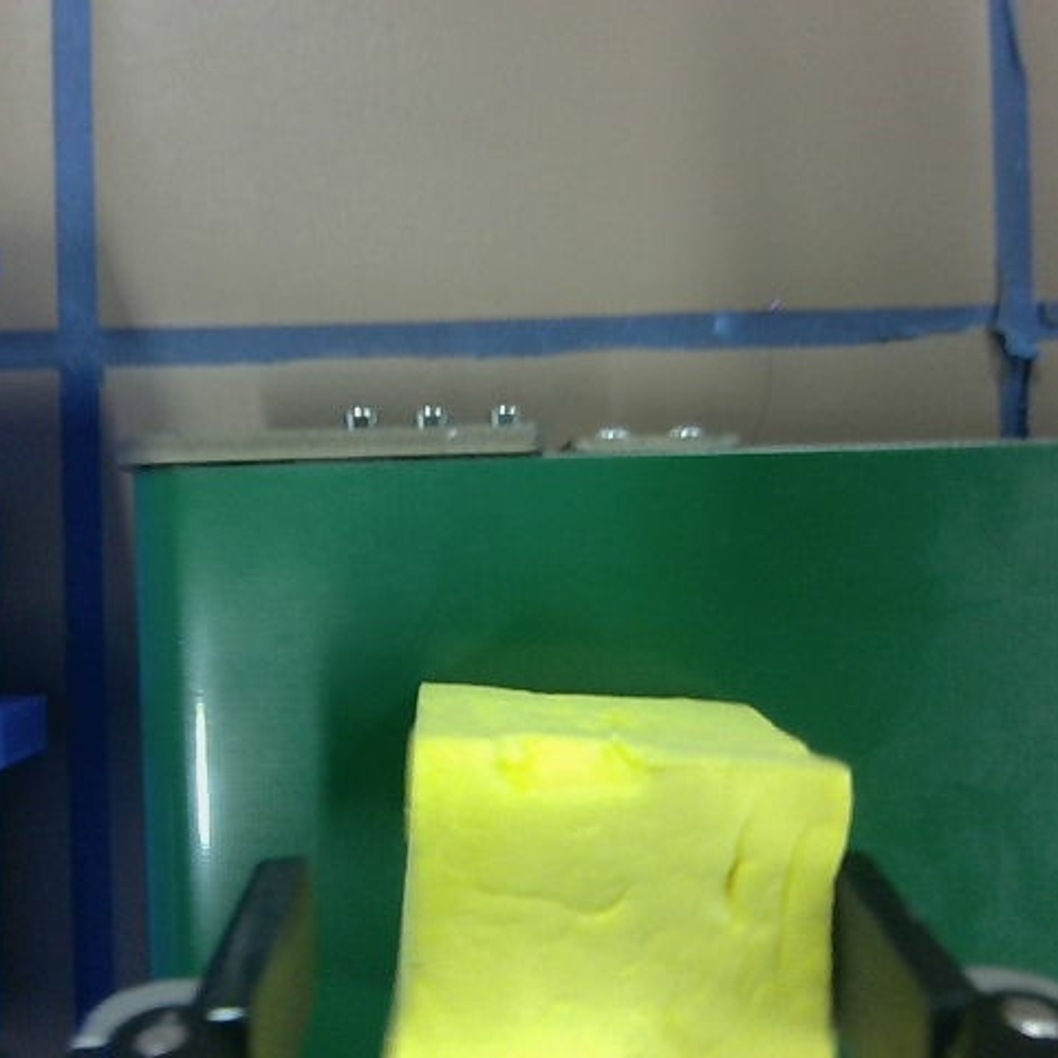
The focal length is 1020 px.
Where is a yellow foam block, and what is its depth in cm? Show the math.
Position in the image: (627, 858)
Endpoints: (408, 870), (832, 896)
Size in the image = √((832 - 408)² + (896 - 870)²) = 425 px
Real size ≈ 5.7 cm
Depth = focal length · real size / size in the image = 1020 · 5.7 / 425 = 13.7 cm
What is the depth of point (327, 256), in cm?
25.5
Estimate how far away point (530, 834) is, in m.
0.138
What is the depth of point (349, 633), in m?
0.190
